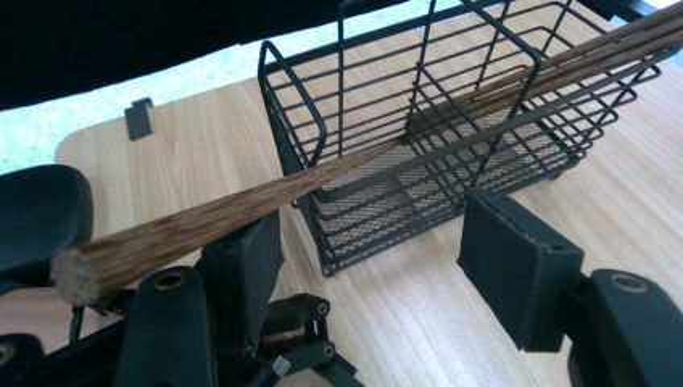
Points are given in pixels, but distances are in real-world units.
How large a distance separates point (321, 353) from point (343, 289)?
0.070 metres

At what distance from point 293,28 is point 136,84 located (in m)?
0.655

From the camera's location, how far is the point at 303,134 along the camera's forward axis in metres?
0.317

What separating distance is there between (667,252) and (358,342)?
0.758 feet

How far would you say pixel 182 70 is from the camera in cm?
134.7

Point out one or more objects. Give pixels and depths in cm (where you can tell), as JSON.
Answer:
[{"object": "basket", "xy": [387, 200], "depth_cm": 27.9}, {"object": "wooden chopstick", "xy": [200, 221]}]

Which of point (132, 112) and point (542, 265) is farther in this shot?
point (132, 112)

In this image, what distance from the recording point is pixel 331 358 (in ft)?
0.592

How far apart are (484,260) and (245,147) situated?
264 mm

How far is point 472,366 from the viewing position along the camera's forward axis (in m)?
0.213

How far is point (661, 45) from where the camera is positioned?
17.1cm

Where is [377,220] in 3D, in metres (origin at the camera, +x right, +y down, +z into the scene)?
(0.028, 0.021, 0.270)

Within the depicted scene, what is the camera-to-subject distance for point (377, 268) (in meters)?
0.250

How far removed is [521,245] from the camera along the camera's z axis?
0.075 meters

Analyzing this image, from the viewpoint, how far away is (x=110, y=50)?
956 millimetres

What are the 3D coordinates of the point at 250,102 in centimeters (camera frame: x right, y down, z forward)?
(-9.0, -9.0, 34.8)

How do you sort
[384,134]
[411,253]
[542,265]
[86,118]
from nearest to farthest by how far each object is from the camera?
[542,265], [411,253], [384,134], [86,118]

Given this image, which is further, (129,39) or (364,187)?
(129,39)
